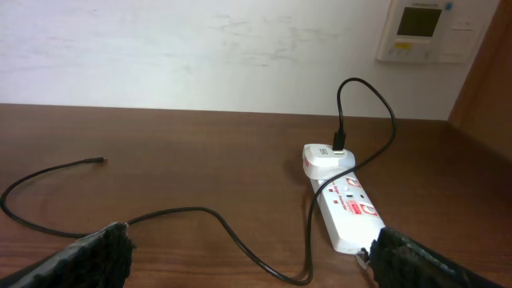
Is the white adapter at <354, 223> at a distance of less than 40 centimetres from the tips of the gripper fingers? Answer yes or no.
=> yes
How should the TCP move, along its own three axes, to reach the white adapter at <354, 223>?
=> 11.6 centimetres to the right; 13.8 centimetres down; 16.3 centimetres forward
